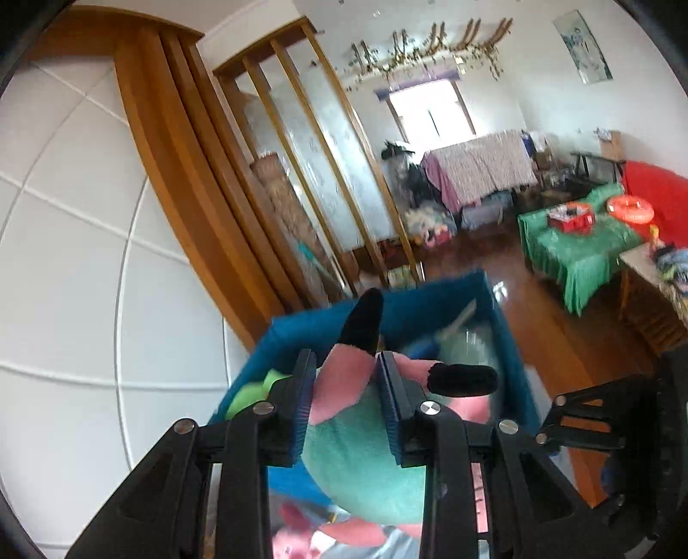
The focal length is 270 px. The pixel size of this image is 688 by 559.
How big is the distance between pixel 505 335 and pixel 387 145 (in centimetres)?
371.4

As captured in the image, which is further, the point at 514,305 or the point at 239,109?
the point at 514,305

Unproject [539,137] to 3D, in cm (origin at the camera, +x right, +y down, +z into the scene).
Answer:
(290.4, -226.7, 259.1)

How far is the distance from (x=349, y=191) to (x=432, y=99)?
2.970 metres

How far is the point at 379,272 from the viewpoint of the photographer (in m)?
1.682

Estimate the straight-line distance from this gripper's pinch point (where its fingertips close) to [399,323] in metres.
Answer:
0.484

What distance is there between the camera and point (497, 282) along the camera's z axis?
2.134 metres

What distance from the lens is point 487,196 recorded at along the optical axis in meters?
2.962

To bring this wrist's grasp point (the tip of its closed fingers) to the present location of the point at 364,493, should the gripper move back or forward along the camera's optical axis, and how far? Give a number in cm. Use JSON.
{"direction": "back", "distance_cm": 3.9}

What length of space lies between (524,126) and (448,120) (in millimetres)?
1314

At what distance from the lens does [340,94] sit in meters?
1.180

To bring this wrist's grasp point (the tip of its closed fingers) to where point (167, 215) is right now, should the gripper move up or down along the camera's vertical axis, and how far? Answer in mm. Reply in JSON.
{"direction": "up", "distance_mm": 266}

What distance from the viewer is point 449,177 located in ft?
9.675

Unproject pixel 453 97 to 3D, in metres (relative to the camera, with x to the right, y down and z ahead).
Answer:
(1.617, -2.849, 2.886)

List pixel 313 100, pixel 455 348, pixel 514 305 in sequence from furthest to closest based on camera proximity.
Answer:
1. pixel 514 305
2. pixel 313 100
3. pixel 455 348

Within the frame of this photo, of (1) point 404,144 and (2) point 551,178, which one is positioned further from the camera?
(1) point 404,144

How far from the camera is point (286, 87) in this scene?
3.976 ft

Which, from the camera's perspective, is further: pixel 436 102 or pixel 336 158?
pixel 436 102

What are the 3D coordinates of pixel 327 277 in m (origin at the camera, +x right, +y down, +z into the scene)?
(-0.087, -0.069, 1.395)

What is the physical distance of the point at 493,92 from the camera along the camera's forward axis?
2678 millimetres

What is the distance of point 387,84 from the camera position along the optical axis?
2934 millimetres

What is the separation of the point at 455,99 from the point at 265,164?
3.454m

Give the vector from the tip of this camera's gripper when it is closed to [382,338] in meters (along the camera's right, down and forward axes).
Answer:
(0.094, 0.079, 0.487)

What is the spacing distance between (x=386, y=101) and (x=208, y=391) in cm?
402.9

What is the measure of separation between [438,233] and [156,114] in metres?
3.225

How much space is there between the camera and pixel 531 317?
1591mm

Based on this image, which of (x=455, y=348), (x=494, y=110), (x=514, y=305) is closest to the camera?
(x=455, y=348)
